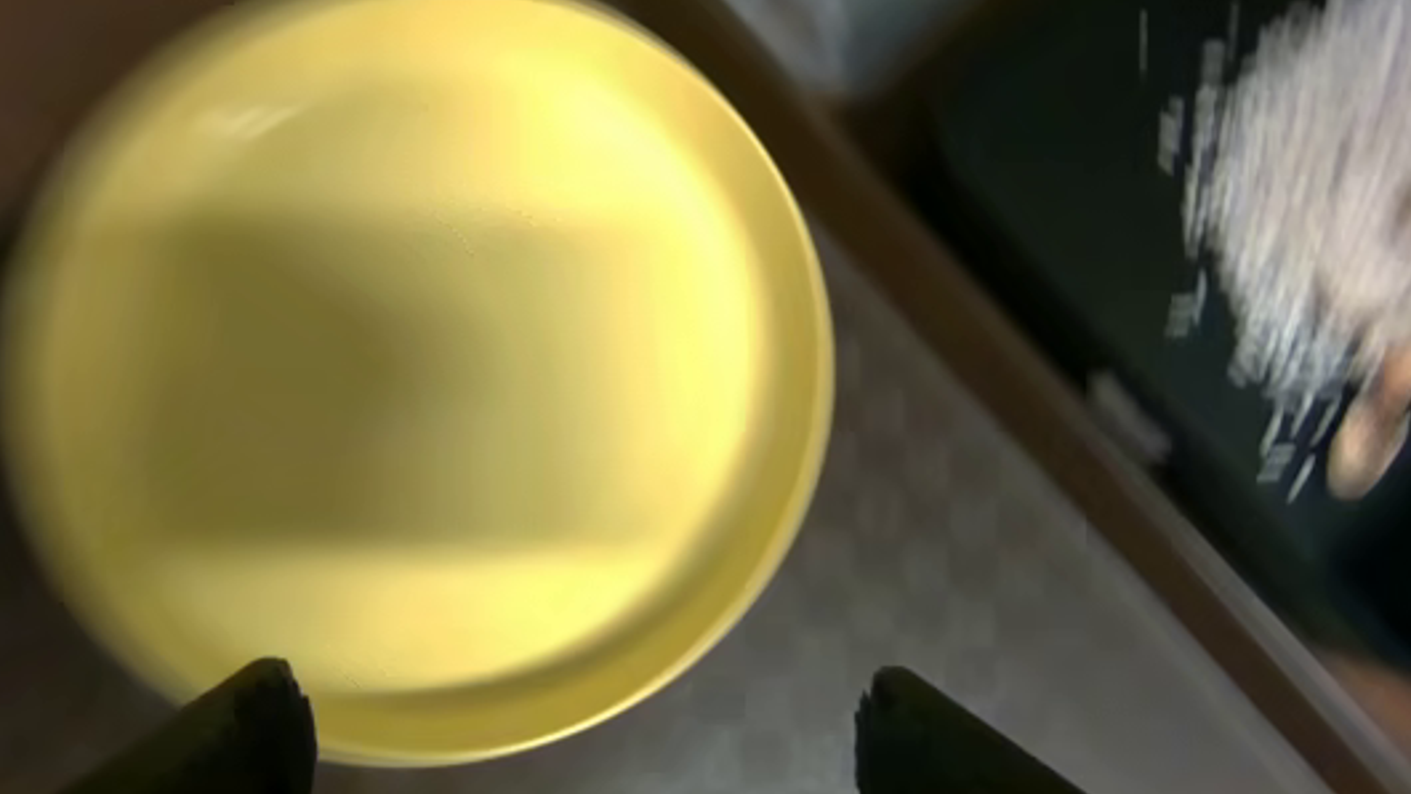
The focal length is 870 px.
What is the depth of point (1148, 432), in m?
0.200
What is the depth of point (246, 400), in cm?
21.3
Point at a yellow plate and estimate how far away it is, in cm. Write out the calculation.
Position in the image: (411, 371)
Endpoints: (39, 211), (800, 516)
Size in the image = sqrt((800 - 39)^2 + (516 - 211)^2) = 820 px
True size ≈ 20.6 cm
Depth = focal length * true size / size in the image = 870 * 20.6 / 820 = 21.9 cm
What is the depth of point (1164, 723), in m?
0.211
